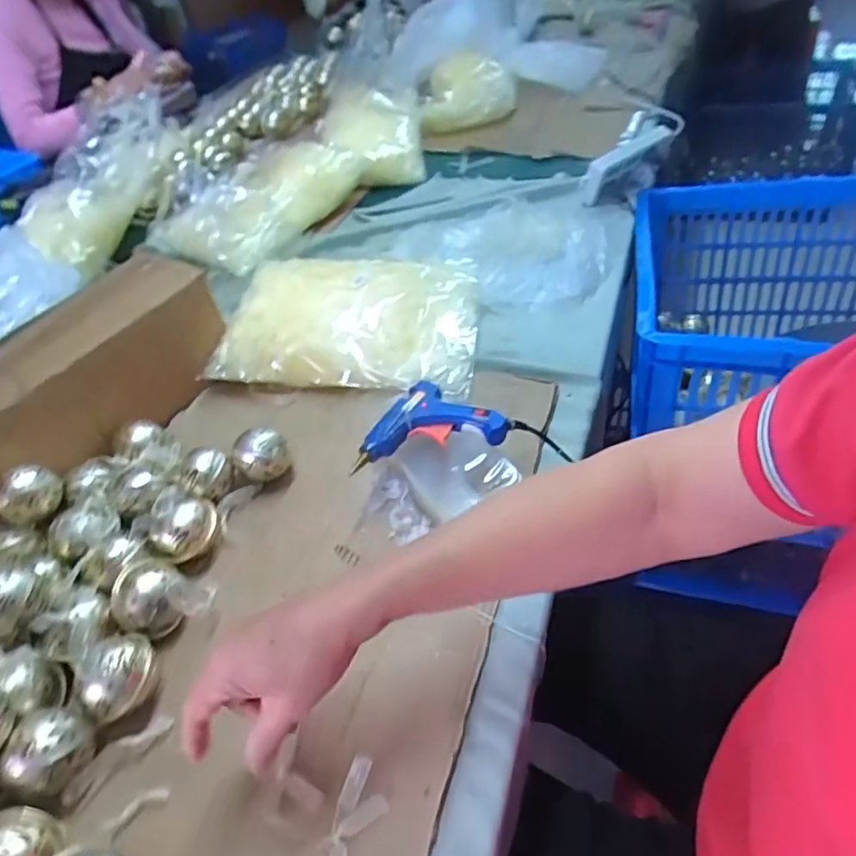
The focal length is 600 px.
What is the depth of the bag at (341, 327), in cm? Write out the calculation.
Edge pixels: (228, 320), (477, 336)
Physical size ~ 29.7 cm
Apparent size = sqrt((477 - 228)**2 + (336 - 320)**2) = 250 px
Depth = focal length * physical size / apparent size = 600 * 29.7 / 250 = 71.3 cm
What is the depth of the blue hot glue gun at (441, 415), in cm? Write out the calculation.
Edge pixels: (358, 453), (511, 423)
Physical size ~ 14.2 cm
Apparent size = sqrt((511 - 358)**2 + (453 - 423)**2) = 156 px
Depth = focal length * physical size / apparent size = 600 * 14.2 / 156 = 54.6 cm
